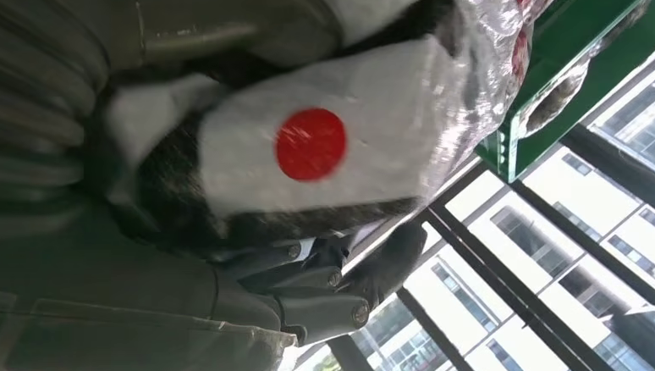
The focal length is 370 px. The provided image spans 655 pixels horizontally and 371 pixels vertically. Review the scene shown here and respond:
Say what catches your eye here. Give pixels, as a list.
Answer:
- package (313,145)

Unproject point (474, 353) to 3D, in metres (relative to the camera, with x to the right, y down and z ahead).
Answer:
(0.939, 1.073, 2.266)

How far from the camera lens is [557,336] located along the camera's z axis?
208.6 cm

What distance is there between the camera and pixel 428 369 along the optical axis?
2.294 metres

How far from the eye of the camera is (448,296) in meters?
2.463

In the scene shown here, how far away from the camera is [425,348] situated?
7.731 ft

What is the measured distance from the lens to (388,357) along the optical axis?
2393mm

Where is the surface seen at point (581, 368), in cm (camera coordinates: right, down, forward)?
(144.9, 104.3, 200.0)

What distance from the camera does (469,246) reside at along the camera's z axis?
2444mm

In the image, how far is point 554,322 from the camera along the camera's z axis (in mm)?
2110

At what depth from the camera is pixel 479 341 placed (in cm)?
229.0
